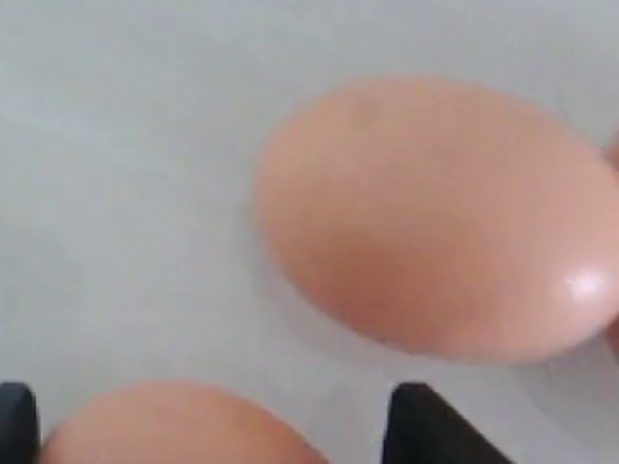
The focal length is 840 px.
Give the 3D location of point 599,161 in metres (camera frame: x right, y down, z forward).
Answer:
(0.040, -0.010, 0.122)

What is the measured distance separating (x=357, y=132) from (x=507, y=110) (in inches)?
0.82

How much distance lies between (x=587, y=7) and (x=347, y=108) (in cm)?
7.5

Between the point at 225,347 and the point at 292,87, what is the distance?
0.052 m

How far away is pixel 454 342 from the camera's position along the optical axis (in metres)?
0.116

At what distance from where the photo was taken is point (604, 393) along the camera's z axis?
0.161 meters

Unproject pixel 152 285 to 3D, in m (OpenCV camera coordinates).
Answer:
(-0.029, 0.010, 0.152)

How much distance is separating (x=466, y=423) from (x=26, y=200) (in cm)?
9.1

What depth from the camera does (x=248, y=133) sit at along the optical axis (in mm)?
160

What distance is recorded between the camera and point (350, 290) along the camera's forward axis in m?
0.119

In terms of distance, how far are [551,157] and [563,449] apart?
0.213 ft

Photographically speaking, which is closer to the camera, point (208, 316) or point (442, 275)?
point (442, 275)

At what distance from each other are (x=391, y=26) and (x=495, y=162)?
2.47 inches

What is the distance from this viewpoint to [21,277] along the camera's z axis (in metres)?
0.149

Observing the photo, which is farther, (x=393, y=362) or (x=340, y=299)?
(x=393, y=362)

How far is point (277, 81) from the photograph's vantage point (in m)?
0.163

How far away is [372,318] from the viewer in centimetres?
11.9

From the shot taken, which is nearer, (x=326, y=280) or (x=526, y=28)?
(x=326, y=280)

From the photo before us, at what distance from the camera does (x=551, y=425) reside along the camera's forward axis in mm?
158

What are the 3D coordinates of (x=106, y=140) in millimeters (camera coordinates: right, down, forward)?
(-38, -17, 156)

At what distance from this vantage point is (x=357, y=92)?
0.422 feet
